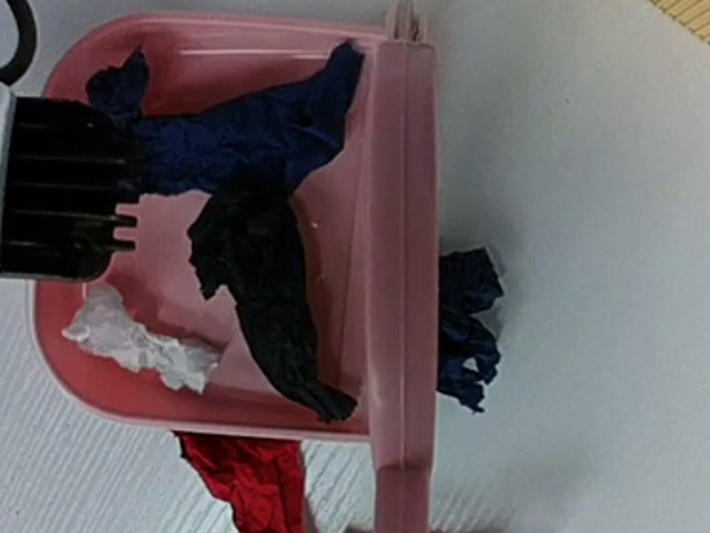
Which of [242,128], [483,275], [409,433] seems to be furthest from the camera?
[483,275]

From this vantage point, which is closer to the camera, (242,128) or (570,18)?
(242,128)

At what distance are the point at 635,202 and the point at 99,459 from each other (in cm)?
24.1

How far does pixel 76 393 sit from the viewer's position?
8.19 inches

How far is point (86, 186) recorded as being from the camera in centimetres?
11.0

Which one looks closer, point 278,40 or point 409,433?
point 409,433

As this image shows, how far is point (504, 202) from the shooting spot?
0.807 ft

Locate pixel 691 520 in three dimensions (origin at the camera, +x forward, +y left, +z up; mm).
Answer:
(245, -147, -111)

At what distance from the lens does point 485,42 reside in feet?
0.808

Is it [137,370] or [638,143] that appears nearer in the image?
[137,370]

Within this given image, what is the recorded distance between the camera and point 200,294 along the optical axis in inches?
8.98

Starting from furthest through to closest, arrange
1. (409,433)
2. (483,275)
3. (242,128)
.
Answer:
1. (483,275)
2. (242,128)
3. (409,433)

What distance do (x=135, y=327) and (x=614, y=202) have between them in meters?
0.188

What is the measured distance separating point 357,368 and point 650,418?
125 millimetres

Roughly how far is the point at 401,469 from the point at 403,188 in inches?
1.60

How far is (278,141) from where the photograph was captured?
216 millimetres

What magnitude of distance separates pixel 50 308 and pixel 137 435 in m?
0.066

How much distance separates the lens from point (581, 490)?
24.5 cm

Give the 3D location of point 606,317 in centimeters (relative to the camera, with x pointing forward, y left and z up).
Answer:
(24.6, -10.0, -2.0)

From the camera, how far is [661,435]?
0.804 feet

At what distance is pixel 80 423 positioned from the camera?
24.5 centimetres

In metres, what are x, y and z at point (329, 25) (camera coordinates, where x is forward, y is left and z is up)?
(0.218, 0.010, 0.084)

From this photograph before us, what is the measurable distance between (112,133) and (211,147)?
0.103 metres
